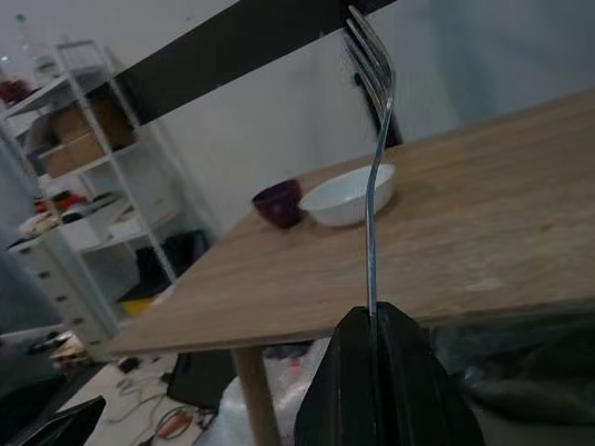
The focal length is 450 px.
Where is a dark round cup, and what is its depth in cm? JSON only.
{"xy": [276, 202], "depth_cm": 71.7}
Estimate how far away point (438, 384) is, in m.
0.073
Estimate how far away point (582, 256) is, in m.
0.364
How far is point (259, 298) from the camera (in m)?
0.549
